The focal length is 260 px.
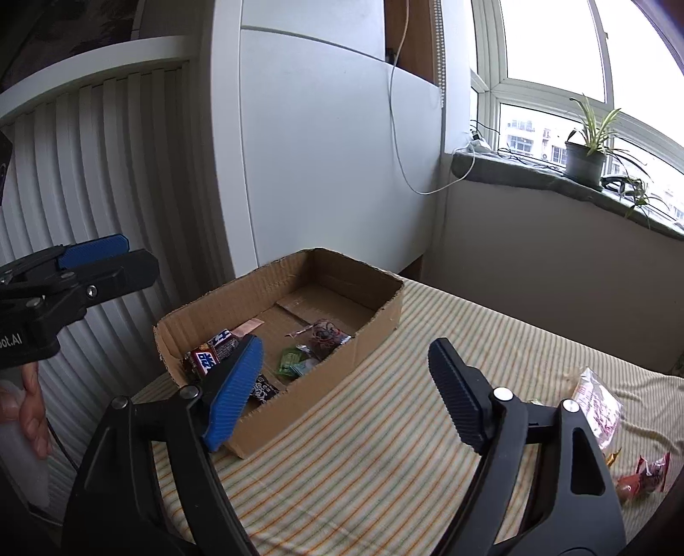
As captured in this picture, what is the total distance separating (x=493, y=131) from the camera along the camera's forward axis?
1.085 m

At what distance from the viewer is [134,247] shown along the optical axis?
0.308m

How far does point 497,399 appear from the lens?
6.4cm

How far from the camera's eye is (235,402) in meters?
0.078

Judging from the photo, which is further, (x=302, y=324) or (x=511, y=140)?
(x=511, y=140)

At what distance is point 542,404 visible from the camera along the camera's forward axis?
198 millimetres

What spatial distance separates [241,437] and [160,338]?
153 mm

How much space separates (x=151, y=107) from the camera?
0.810 ft

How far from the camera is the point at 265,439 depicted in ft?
0.609

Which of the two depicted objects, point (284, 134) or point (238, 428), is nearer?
point (238, 428)

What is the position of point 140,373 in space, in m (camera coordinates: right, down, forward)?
(-0.379, 0.193, 0.357)

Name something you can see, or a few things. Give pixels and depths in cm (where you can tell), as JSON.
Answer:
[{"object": "pink-white bag", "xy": [599, 406]}, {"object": "dark red packet", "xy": [325, 332], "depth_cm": 27.1}, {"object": "open cardboard box", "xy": [376, 317], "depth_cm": 25.4}]

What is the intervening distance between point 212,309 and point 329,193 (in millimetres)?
249

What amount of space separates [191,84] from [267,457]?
1.381 feet

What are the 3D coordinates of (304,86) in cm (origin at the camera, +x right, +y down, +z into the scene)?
(-5.3, -25.4, 29.7)

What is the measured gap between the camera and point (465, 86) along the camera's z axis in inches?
27.65

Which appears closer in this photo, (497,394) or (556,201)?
(497,394)

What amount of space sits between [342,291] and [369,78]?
376 mm
